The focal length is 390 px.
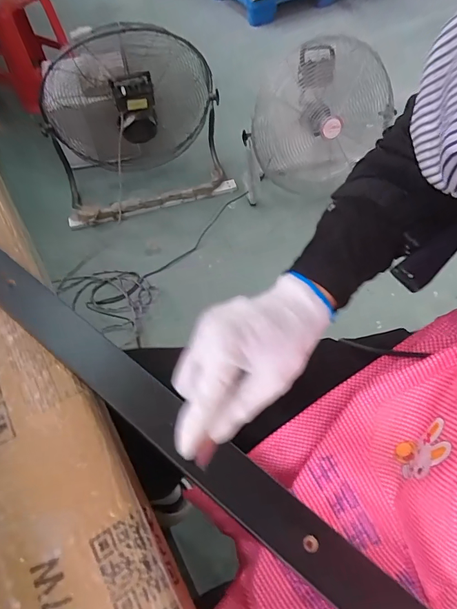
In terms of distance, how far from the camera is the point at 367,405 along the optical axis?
34.5 centimetres

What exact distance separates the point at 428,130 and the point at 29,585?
16.12 inches

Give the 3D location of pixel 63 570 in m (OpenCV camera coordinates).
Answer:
(-0.104, 0.168, 0.258)

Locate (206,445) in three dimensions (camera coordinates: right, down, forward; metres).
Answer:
(-0.015, 0.100, 0.285)

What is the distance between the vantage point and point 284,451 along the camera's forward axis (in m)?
0.364

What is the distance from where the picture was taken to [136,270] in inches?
52.51

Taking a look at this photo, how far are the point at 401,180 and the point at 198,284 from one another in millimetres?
1122

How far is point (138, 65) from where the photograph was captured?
1.209 meters

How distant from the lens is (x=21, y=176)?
1.770 m

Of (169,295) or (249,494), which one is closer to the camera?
(249,494)

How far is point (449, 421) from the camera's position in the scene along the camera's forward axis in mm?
300

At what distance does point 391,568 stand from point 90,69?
1.409 m

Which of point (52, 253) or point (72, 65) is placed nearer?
point (72, 65)

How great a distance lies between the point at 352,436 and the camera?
0.347 meters

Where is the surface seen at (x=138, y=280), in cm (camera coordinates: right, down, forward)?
(-29.6, -8.4, 131.3)

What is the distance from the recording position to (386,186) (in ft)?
1.068

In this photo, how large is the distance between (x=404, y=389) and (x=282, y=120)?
1204 millimetres

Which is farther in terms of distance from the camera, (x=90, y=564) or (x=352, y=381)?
(x=352, y=381)

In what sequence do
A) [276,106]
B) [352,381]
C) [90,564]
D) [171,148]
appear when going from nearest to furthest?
[90,564]
[352,381]
[276,106]
[171,148]

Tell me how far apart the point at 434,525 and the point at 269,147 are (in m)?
1.311

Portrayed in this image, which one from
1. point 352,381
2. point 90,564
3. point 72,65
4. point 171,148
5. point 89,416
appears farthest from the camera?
point 171,148

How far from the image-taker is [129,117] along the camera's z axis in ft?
4.042

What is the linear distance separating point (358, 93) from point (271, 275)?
0.717 metres
